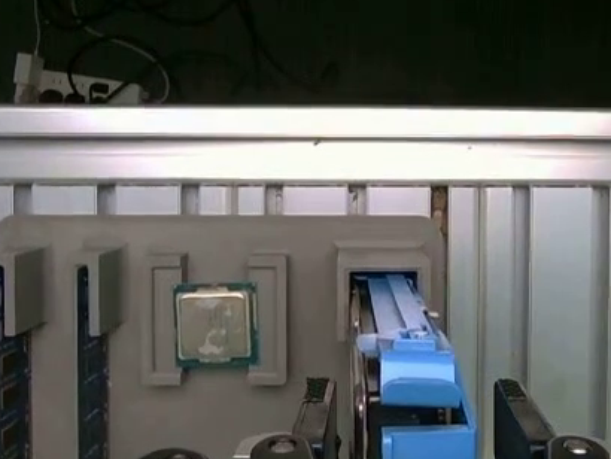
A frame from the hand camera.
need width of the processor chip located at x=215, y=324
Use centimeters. around 3.5cm
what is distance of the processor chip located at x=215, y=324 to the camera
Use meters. around 0.262m
